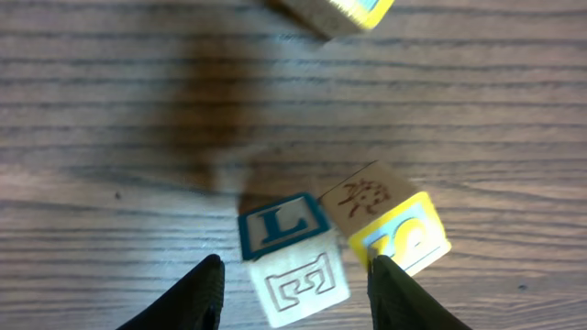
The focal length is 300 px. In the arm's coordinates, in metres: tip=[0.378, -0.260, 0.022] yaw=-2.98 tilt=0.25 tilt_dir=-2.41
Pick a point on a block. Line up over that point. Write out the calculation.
Block: at (292, 260)
Going straight down, the gripper lands at: (291, 271)
Error right in the image ~ 0.000 m
Error up in the image ~ 0.005 m
Image right, in the arm's axes = (cos(yaw), sin(yaw)) = (cos(-2.98), sin(-2.98)) = (-0.987, -0.161)
Image up, in the arm's axes = (-sin(yaw), cos(yaw)) = (0.161, -0.987)
Move = error right * image right + error up * image up = 0.000 * (-0.987, -0.161) + 0.005 * (0.161, -0.987) = (0.001, -0.005) m
Target = tip + move = (0.378, -0.260) + (0.001, -0.005) = (0.379, -0.265) m
Distance to move = sqrt(0.001**2 + (-0.005)**2) = 0.005 m
Already lined up (within 0.02 m)? 0.005 < 0.02, so yes
